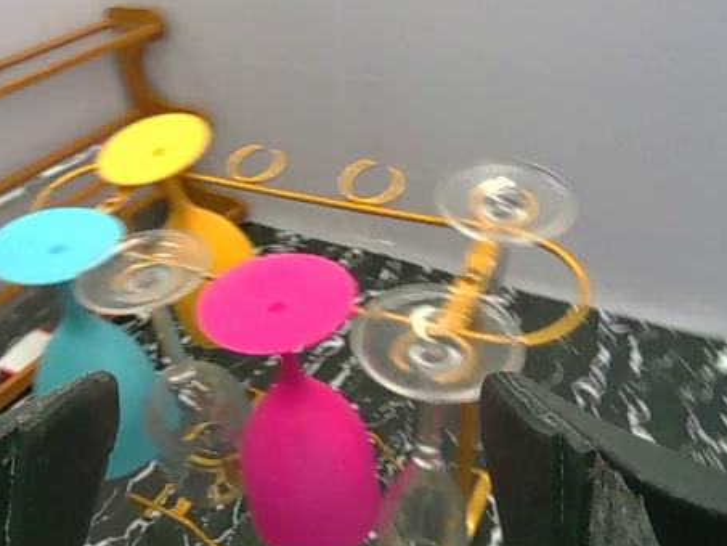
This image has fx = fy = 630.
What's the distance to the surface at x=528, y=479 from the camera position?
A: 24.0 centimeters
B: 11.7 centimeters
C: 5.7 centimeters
B
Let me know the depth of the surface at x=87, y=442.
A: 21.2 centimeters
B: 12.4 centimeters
B
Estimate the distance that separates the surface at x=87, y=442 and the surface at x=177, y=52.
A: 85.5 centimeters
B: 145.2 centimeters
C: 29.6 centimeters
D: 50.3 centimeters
A
